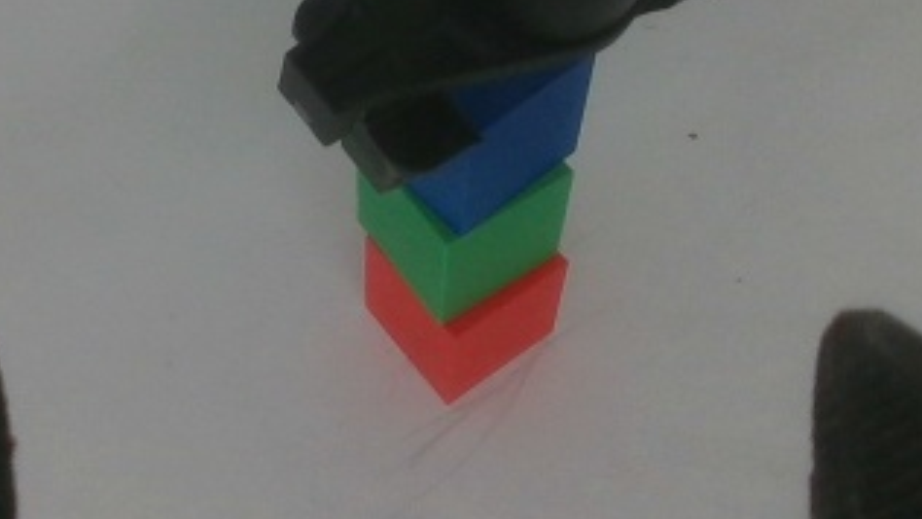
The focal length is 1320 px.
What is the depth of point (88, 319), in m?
0.51
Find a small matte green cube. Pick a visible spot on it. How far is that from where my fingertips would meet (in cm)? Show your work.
Where the fingertips would meet: at (435, 411), depth: about 11.9 cm
Small matte green cube: at (453, 266), depth: about 40.7 cm
Ahead = object depth - fingertip depth = 40.7 - 11.9 = 28.8 cm
Right of the fingertips: about 1.5 cm
Down from the fingertips: about 2.5 cm
Straight-line distance = sqrt(ahead^2 + right^2 + down^2) = sqrt(28.8^2 + 1.5^2 + 2.5^2) = 28.9 cm
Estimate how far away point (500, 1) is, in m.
0.30
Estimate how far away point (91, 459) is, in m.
0.47
